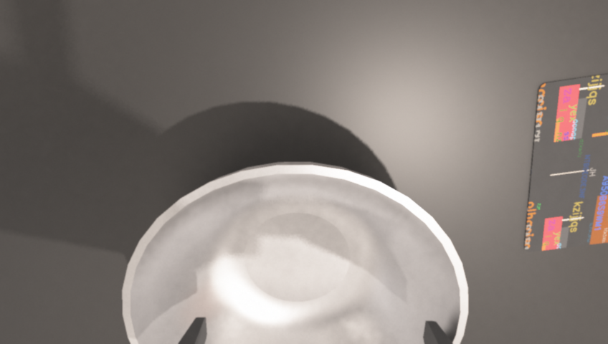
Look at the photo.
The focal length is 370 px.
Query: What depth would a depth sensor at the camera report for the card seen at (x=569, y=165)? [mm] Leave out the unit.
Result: 171
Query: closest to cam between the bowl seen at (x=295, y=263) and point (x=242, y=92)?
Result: point (x=242, y=92)
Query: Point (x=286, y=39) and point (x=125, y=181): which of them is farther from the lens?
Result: point (x=125, y=181)
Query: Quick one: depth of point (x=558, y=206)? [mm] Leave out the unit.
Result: 179
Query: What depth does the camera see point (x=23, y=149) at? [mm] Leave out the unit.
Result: 168
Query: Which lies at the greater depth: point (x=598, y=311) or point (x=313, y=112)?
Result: point (x=598, y=311)
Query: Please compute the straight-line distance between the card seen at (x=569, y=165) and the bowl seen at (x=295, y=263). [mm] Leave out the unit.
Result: 138
